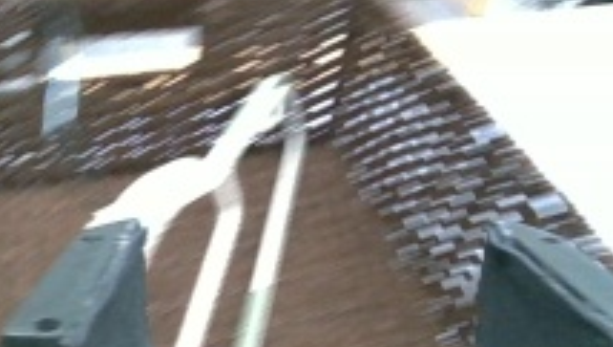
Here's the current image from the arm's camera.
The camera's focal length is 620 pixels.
Prompt: Estimate, in the real 3D scene, the distance from the basket wall at x=439, y=156 to the point at x=577, y=147.
Response: Estimated: 8.0 in.

Prompt: How far is the point at x=250, y=219 to the point at x=307, y=55?
Response: Somewhere around 4.0 in.

Prompt: i need the depth for the point at x=4, y=311
Response: Around 11.3 in.

Prompt: The point at x=75, y=44 from the point at x=158, y=141, distance?
Response: About 3.0 in apart.

Prompt: What's the spatial distance between the point at x=4, y=311 and the point at x=58, y=222?
Response: Close to 2.5 in.

